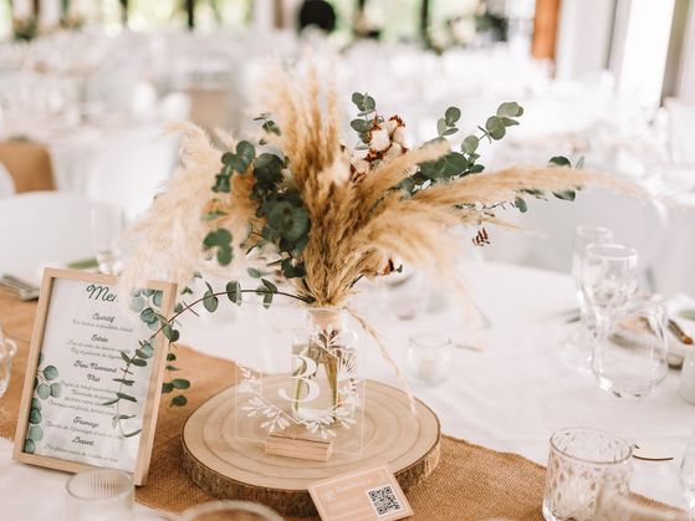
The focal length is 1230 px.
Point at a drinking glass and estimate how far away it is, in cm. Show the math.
Pixel: (586, 315)
Endpoints: (578, 368), (588, 226)
Apparent size = √((588 − 578)² + (368 − 226)²) = 142 px
True size ≈ 19.8 cm
Depth = focal length × true size / apparent size = 1230 × 19.8 / 142 = 171.5 cm
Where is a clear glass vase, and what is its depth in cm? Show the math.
Pixel: (303, 379)
Endpoints: (291, 437), (318, 308)
Apparent size = √((318 − 291)² + (437 − 308)²) = 132 px
True size ≈ 14.4 cm
Depth = focal length × true size / apparent size = 1230 × 14.4 / 132 = 134.2 cm
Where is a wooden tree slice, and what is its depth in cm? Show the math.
Pixel: (294, 475)
Endpoints: (184, 463), (440, 435)
Apparent size = √((440 − 184)² + (463 − 435)²) = 258 px
True size ≈ 27.4 cm
Depth = focal length × true size / apparent size = 1230 × 27.4 / 258 = 130.6 cm
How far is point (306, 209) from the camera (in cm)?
123.5
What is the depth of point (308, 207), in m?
1.231
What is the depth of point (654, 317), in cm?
149.9
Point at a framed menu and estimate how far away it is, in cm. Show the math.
Pixel: (92, 373)
Endpoints: (77, 470), (110, 276)
Apparent size = √((110 − 77)² + (470 − 276)²) = 197 px
True size ≈ 21.3 cm
Depth = focal length × true size / apparent size = 1230 × 21.3 / 197 = 133.0 cm
